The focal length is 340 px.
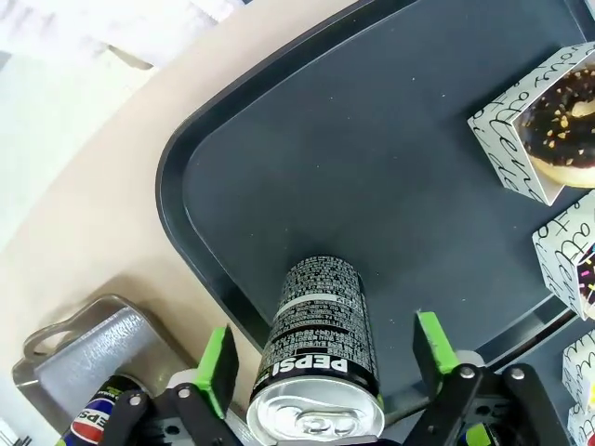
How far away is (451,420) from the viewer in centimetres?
7.2

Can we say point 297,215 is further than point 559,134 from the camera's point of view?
Yes

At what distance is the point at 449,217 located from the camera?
20.1 cm

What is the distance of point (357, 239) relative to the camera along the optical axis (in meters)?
0.210

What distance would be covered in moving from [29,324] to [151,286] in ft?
0.626

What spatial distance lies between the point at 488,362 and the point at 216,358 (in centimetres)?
23.2

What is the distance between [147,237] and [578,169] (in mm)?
261

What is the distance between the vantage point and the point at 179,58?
0.185 metres

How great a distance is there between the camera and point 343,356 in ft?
0.390

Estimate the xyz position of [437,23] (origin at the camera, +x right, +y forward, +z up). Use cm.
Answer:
(8.4, 16.5, 12.3)

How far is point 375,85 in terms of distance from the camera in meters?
0.181

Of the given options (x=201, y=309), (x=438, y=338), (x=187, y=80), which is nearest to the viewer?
(x=438, y=338)

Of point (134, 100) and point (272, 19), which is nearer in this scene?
point (272, 19)

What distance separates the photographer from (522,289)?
0.212 m

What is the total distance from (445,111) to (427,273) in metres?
0.105

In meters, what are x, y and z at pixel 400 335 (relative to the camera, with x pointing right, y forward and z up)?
(0.075, 0.230, -0.079)

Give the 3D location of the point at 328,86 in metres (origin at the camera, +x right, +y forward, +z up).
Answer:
(0.018, 0.184, 0.082)

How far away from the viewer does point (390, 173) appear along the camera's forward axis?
7.72 inches

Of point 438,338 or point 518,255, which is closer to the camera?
point 438,338

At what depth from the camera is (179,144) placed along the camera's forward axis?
195 millimetres

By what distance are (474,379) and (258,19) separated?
0.683ft

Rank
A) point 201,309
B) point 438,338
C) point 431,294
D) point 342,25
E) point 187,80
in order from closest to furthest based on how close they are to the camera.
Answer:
point 438,338
point 342,25
point 187,80
point 431,294
point 201,309

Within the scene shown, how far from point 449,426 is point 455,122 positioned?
17.1cm
